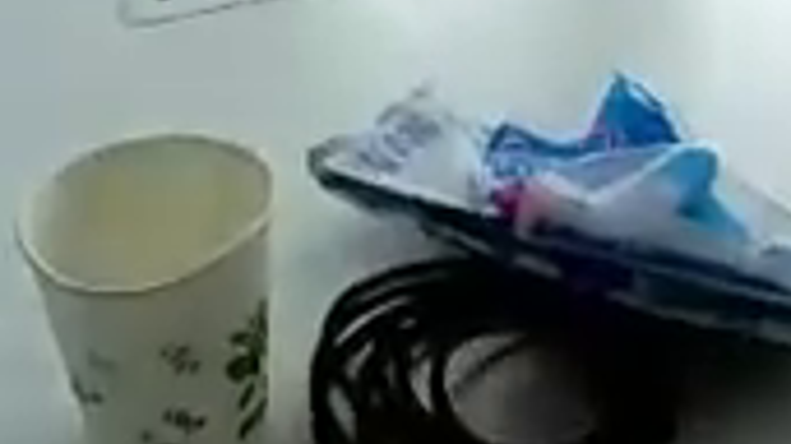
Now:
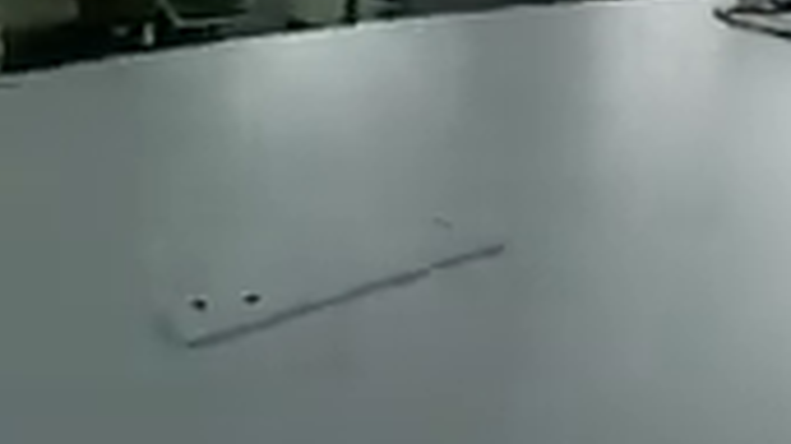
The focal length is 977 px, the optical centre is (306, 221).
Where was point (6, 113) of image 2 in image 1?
out of view
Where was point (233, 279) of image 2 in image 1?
out of view
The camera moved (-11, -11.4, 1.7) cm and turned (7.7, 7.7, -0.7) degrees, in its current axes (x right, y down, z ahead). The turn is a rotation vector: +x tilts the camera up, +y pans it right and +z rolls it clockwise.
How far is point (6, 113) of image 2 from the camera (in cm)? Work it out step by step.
Match in image 1: out of view, so can't triangulate
Estimated depth ≈ 95.7 cm
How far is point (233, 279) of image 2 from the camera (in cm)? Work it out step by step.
Match in image 1: out of view, so can't triangulate
Estimated depth ≈ 63.9 cm
